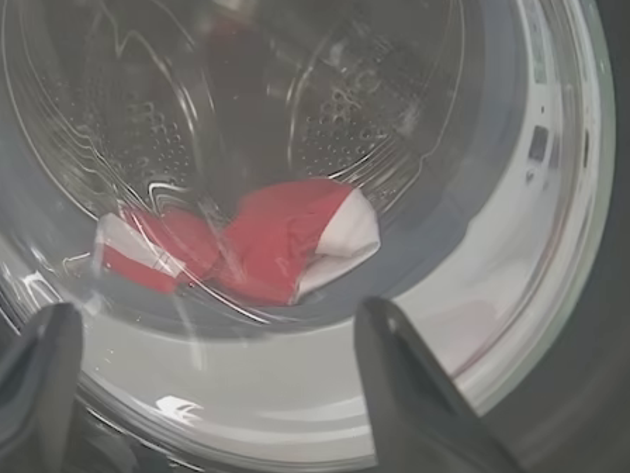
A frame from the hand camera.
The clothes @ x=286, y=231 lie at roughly 47 cm from the camera.
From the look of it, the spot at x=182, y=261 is 46 cm from the camera.
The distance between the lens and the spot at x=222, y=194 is 47 cm.
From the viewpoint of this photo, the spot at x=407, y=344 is 9 cm away.
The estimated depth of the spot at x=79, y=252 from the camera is 44 cm.
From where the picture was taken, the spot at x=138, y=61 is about 42 cm away.
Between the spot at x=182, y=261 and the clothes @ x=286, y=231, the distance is 7 cm.
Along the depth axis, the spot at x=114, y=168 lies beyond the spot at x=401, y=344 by 36 cm.
